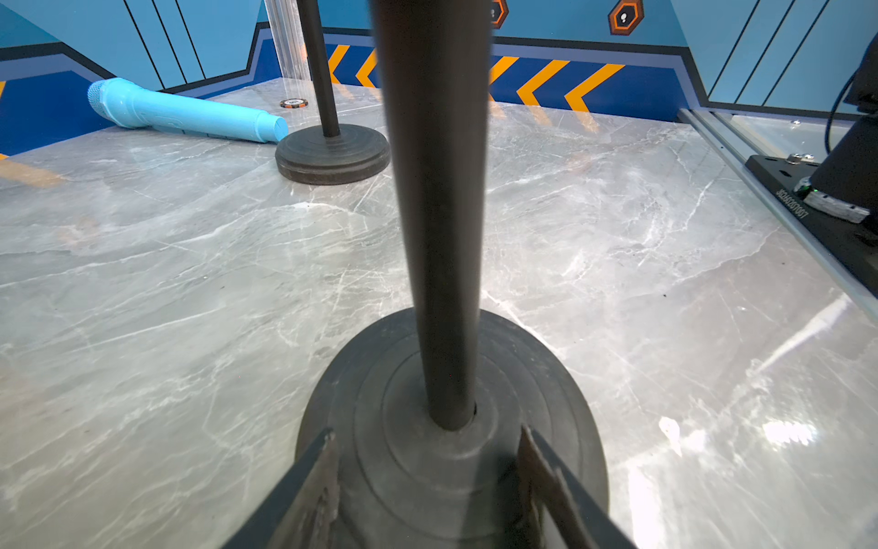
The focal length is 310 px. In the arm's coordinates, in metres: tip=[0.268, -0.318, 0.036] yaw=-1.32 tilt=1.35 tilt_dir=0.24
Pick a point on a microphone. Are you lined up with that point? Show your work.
Microphone: at (186, 110)
Going straight down, the gripper lands at: (430, 446)
Error right in the image ≈ -0.270 m
Error up in the image ≈ 0.330 m
Image right, in the arm's axes = (cos(yaw), sin(yaw)) = (cos(-1.32), sin(-1.32)) = (0.248, -0.969)
Image up, in the arm's axes = (-sin(yaw), cos(yaw)) = (0.969, 0.248)
Move = error right × image right + error up × image up = -0.270 × (0.248, -0.969) + 0.330 × (0.969, 0.248) = (0.253, 0.343) m
Target = tip + move = (0.268, -0.318) + (0.253, 0.343) = (0.521, 0.025) m
Distance to move = √(0.253² + 0.343²) = 0.426 m
Lined up (within 0.02 m)? 0.426 ≥ 0.02, so no
